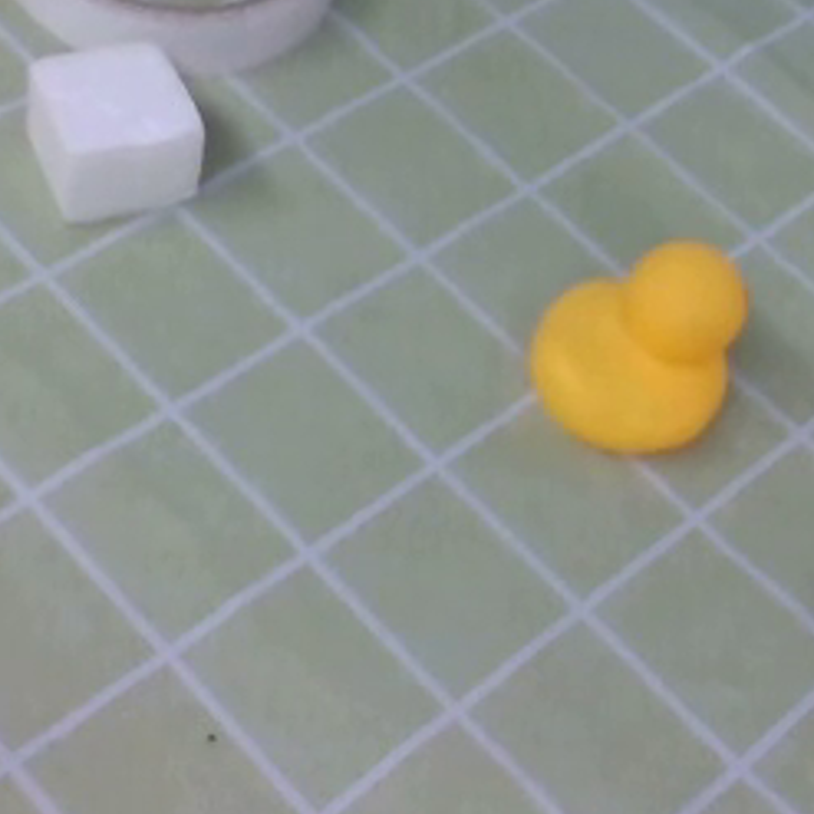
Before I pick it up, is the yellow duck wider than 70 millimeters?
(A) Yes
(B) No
(B)
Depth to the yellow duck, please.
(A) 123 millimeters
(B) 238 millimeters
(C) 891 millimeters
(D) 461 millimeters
(D)
